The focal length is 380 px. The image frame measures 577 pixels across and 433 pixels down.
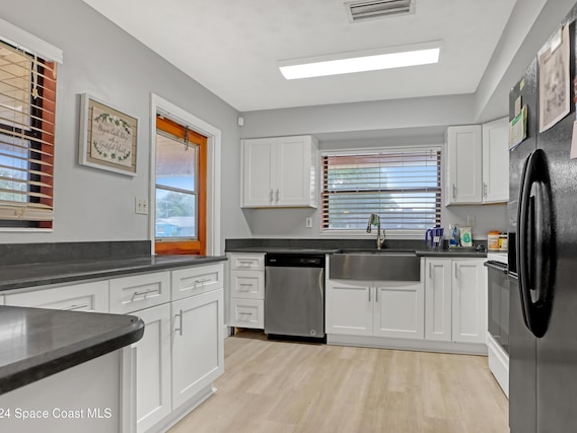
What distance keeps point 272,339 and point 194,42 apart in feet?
9.04

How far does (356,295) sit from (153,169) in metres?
2.10

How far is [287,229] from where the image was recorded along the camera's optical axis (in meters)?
4.56

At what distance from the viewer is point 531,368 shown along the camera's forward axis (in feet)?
4.31

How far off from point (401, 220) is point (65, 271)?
3.43m

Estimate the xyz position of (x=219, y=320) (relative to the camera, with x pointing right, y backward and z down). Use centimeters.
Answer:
(-46, -259, 70)

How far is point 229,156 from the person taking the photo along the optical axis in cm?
413

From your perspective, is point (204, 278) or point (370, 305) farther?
point (370, 305)

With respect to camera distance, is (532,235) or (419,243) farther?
(419,243)

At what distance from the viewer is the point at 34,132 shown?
6.71 feet

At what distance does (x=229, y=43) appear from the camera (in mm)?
2801

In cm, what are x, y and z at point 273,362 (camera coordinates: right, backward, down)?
(-12, -316, 120)

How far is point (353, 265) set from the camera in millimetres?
3595

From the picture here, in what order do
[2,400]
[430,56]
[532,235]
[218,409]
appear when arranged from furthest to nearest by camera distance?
[430,56] > [218,409] > [532,235] > [2,400]

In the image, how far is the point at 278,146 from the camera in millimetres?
4274

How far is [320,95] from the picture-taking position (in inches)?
152

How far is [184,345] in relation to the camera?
7.20ft

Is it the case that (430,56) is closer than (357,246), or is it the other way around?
(430,56)

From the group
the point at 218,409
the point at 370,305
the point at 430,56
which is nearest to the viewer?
the point at 218,409

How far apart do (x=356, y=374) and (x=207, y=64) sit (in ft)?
8.91

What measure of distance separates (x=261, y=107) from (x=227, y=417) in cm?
312

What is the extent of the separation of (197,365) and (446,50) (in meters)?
2.80

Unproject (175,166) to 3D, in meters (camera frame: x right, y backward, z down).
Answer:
(-1.00, -3.45, -0.44)
